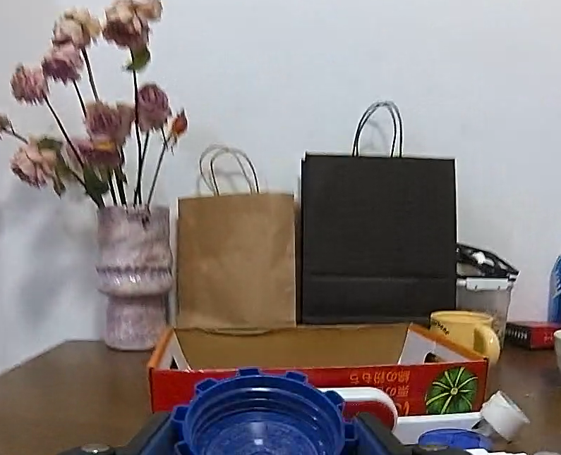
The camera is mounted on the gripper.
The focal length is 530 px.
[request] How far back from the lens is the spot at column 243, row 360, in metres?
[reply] 0.679 m
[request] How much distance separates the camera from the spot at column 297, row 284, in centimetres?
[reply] 86.7 cm
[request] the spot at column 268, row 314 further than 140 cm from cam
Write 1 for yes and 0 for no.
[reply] 0
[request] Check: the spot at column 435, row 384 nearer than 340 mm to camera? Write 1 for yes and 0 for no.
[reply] 0
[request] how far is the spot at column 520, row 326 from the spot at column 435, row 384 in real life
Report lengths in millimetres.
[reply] 475 mm
